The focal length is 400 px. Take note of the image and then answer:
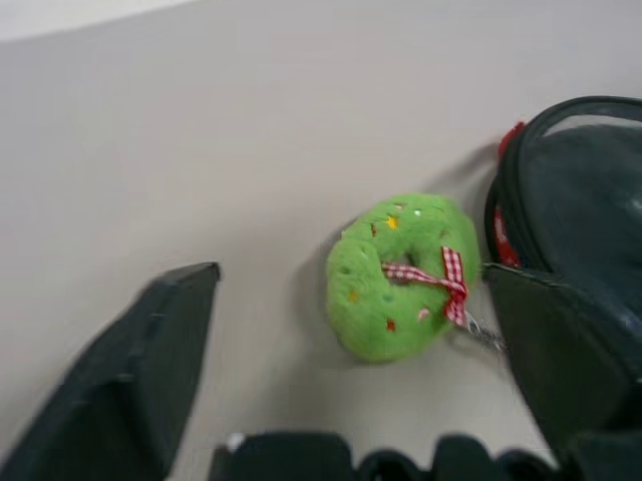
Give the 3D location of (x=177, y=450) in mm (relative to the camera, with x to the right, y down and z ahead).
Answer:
(-26, 38, 72)

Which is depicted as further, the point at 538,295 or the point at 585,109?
the point at 585,109

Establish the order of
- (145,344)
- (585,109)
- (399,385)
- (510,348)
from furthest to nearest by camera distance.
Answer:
(585,109), (399,385), (510,348), (145,344)

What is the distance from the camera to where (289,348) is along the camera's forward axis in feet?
0.474

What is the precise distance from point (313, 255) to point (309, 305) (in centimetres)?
2.5

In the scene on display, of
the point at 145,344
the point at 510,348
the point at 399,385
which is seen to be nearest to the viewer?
the point at 145,344

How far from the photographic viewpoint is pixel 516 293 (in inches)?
3.54

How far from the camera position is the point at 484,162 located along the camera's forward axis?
0.675 ft

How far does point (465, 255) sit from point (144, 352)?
0.402 feet

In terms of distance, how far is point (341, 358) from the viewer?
0.143 m

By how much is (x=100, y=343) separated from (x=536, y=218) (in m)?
0.142

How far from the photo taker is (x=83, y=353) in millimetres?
64

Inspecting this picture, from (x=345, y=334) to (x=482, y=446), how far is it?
0.078 m

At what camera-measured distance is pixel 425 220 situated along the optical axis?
0.506 feet

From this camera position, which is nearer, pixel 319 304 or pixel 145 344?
pixel 145 344

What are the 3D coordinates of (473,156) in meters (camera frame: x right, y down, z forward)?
(0.081, -0.046, 0.208)

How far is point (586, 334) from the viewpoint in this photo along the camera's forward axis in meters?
0.066

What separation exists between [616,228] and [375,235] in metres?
0.096

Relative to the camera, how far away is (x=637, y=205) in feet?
0.527

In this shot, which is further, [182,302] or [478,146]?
[478,146]

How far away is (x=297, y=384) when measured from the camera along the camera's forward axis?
13.5 cm

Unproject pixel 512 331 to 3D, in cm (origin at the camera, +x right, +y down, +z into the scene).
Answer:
(4.4, 2.0, 9.1)

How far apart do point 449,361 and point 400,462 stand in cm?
8.6
